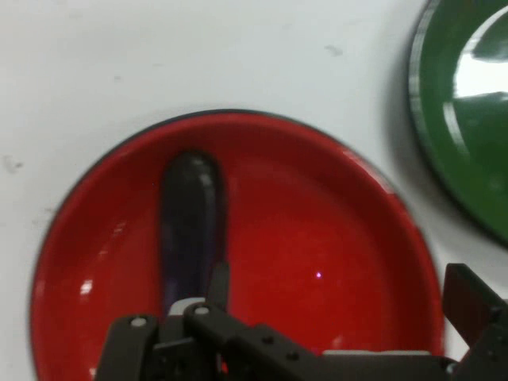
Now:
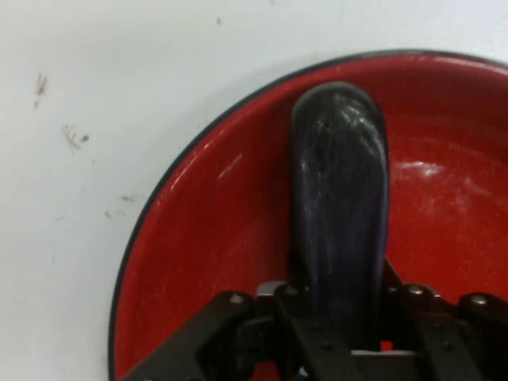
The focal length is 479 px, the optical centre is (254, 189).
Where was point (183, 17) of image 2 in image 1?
[94, 70]
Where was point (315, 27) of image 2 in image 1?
[192, 81]
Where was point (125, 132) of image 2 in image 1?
[48, 160]
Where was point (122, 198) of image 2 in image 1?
[45, 209]
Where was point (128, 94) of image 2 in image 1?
[52, 129]
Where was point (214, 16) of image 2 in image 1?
[118, 70]
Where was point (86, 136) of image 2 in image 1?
[20, 164]
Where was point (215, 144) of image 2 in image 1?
[104, 173]
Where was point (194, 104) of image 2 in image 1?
[101, 138]
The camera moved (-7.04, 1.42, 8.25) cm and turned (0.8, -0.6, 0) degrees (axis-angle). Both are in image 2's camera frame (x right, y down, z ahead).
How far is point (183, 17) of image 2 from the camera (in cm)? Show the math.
Match in image 1: (94, 70)
Lens distortion: small
Without the rotation = (94, 70) rotated by (-0.8, 0.6, 0) degrees = (100, 77)
Shift in x = 100 − 183 = -83 px
Pixels from centre = 100 − 254 = -154 px
Depth = (focal length × move right − pixels from centre × move ahead) ÷ shift = (479 × (-7.04) − (-154) × 8.25) ÷ (-83) = (-3372.16 − (-1270.5)) ÷ (-83) = -2101.66 ÷ (-83) = 25.3 cm
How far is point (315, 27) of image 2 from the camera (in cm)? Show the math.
Match in image 1: (192, 81)
Lens distortion: small
Without the rotation = (192, 81) rotated by (-0.8, 0.6, 0) degrees = (197, 88)
Shift in x = 197 − 315 = -118 px
Pixels from centre = 197 − 254 = -57 px
Depth = (focal length × move right − pixels from centre × move ahead) ÷ shift = (479 × (-7.04) − (-57) × 8.25) ÷ (-118) = (-3372.16 − (-470.25)) ÷ (-118) = -2901.91 ÷ (-118) = 24.6 cm
